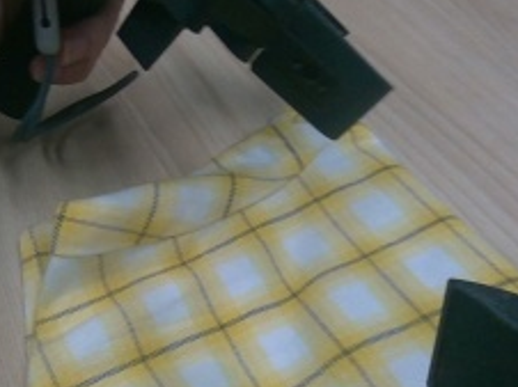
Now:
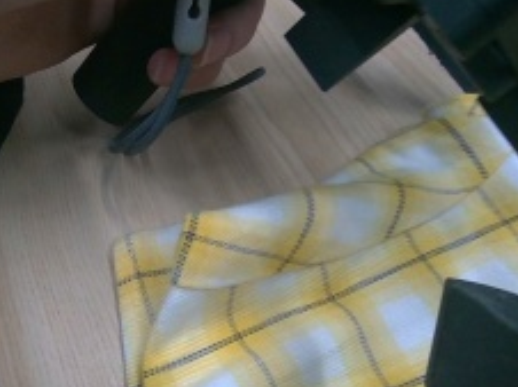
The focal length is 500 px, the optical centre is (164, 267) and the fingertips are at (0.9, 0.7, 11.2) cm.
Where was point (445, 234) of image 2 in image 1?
[271, 212]
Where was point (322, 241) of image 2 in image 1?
[168, 219]
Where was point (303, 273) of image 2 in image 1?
[159, 244]
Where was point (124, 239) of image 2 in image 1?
[28, 228]
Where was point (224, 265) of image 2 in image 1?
[89, 238]
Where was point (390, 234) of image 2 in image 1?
[227, 213]
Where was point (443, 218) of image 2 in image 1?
[269, 199]
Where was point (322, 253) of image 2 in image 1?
[172, 228]
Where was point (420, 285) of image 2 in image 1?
[250, 250]
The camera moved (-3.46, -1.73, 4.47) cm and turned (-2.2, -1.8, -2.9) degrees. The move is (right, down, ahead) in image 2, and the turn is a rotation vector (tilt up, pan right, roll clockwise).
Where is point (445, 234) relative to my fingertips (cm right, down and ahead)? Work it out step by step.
In image 1: (271, 212)
Lens distortion: small
Corrected for the turn = (271, 212) rotated by (2.2, 1.8, 2.9) degrees = (291, 198)
Disparity in x = 291 − 445 = -154 px
Pixels from centre = 291 − 164 = 127 px
Depth = (focal length × move right − pixels from centre × move ahead) / disparity = (500 × (-3.46) − 127 × 4.47) / (-154) = (-1730 − 567.69) / (-154) = -2297.69 / (-154) = 14.9 cm
Right of the camera = (x − centre x) × depth / focal length = (445 − 164) × 14.9 / 500 = 8.4 cm
Down from the camera = (y − centre y) × depth / focal length = (234 − 267) × 14.9 / 500 = -1.0 cm
From the fingertips = (right, down, depth) − fingertips = (8.4, -1.0, 14.9) − (0.9, 0.7, 11.2) = (7.5, -1.7, 3.7) cm
Between the fingers? no
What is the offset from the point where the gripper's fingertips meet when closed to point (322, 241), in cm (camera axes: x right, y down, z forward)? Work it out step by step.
In image 1: (168, 219)
Lens distortion: small
Corrected for the turn = (168, 219) rotated by (2.2, 1.8, 2.9) degrees = (187, 200)
Disparity in x = 187 − 322 = -135 px
Pixels from centre = 187 − 164 = 23 px
Depth = (focal length × move right − pixels from centre × move ahead) / disparity = (500 × (-3.46) − 23 × 4.47) / (-135) = (-1730 − 102.81) / (-135) = -1832.81 / (-135) = 13.6 cm
Right of the camera = (x − centre x) × depth / focal length = (322 − 164) × 13.6 / 500 = 4.3 cm
Down from the camera = (y − centre y) × depth / focal length = (241 − 267) × 13.6 / 500 = -0.7 cm
From the fingertips = (right, down, depth) − fingertips = (4.3, -0.7, 13.6) − (0.9, 0.7, 11.2) = (3.4, -1.4, 2.4) cm
Between the fingers? no
